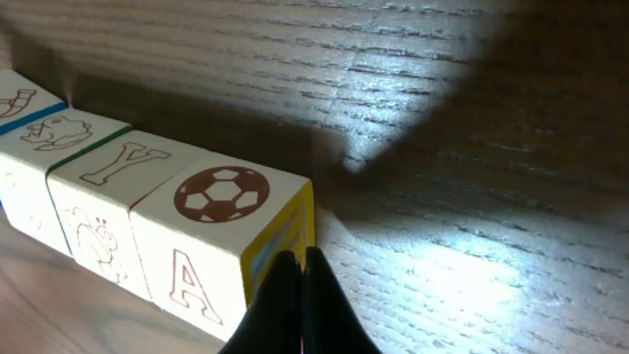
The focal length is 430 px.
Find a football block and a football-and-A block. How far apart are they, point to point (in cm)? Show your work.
Football block: pixel (226, 215), depth ≈ 9.0 cm
Football-and-A block: pixel (176, 217), depth ≈ 9.0 cm
Offset in the image plane ≈ 1.0 cm
Depth offset = 9.0 − 9.0 = 0.0 cm
Total distance = √(offset in the image plane² + depth offset²) = √(1.0² + 0.0²) = 1.0 cm
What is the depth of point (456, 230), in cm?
8.8
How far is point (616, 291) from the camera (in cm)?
7.7
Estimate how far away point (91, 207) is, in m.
0.100
